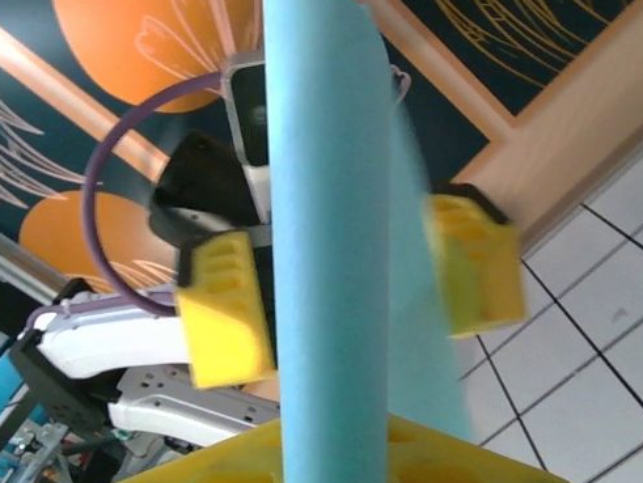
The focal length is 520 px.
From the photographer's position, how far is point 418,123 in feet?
2.259

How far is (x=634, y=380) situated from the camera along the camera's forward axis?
437 millimetres

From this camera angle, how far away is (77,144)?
0.700m

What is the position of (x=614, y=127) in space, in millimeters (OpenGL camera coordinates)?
(393, 153, -689)

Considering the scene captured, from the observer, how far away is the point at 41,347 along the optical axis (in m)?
0.422

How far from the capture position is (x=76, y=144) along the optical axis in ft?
2.296

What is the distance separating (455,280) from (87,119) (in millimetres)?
660

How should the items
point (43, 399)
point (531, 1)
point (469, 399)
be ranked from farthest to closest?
point (531, 1), point (469, 399), point (43, 399)

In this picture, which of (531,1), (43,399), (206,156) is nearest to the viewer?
(206,156)

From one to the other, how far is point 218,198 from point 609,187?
0.531 metres

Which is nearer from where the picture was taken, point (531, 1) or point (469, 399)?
point (469, 399)

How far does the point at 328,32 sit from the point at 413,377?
105 millimetres

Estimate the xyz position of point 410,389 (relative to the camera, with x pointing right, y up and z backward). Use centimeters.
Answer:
(2.3, -3.9, -13.6)

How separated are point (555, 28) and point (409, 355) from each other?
2.121 feet

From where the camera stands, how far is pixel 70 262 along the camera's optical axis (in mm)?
768

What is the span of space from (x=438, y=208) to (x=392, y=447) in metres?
0.130

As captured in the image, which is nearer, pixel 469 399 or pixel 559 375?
pixel 559 375

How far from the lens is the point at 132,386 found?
0.467 m

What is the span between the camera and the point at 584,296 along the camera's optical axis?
1.777 feet

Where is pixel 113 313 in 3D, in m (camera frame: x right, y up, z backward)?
(-0.164, -0.057, -0.405)

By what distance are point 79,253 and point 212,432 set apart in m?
0.435

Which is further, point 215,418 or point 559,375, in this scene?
point 559,375

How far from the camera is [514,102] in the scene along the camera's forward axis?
67.8cm
